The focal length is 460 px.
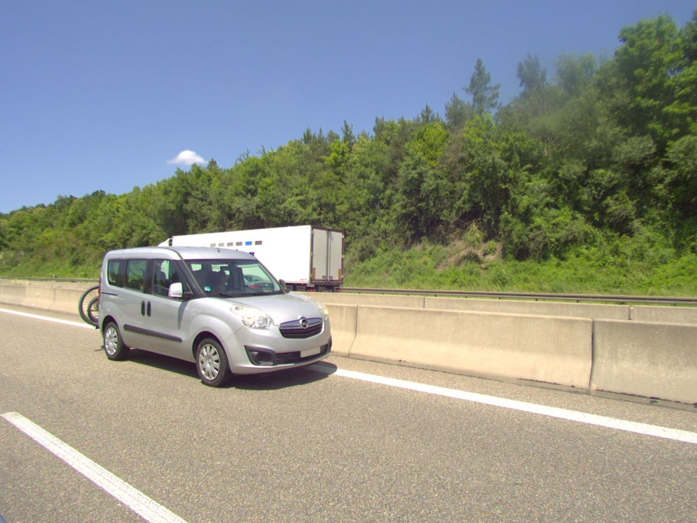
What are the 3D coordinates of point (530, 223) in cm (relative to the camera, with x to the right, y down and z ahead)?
(1284, -261, 3322)

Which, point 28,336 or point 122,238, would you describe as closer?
point 28,336

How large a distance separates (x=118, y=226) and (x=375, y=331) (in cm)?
7750

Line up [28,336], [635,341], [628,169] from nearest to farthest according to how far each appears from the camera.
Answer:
[635,341] → [28,336] → [628,169]

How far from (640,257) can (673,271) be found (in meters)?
2.56

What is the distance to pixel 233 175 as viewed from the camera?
225ft

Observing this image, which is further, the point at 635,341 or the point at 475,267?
the point at 475,267

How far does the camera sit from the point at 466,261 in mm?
35659

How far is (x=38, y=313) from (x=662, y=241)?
108 feet

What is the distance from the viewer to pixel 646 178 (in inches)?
1265

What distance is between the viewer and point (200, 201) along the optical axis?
63.2 meters

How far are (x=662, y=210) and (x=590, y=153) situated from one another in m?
6.32

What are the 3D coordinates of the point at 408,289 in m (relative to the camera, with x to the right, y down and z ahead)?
(4.33, 1.92, 33.38)

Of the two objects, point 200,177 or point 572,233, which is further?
point 200,177

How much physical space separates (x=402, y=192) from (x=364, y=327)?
3417 centimetres

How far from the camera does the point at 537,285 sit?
2834 cm

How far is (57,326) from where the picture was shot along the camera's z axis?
12274 mm

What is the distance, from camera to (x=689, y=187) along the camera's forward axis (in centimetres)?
3012

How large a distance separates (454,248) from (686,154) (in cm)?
1502

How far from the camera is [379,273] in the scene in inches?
1553

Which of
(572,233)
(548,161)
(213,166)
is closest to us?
(572,233)

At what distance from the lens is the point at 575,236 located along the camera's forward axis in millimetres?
31568

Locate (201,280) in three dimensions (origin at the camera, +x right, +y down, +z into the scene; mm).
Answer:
(-2511, 314, 7792)
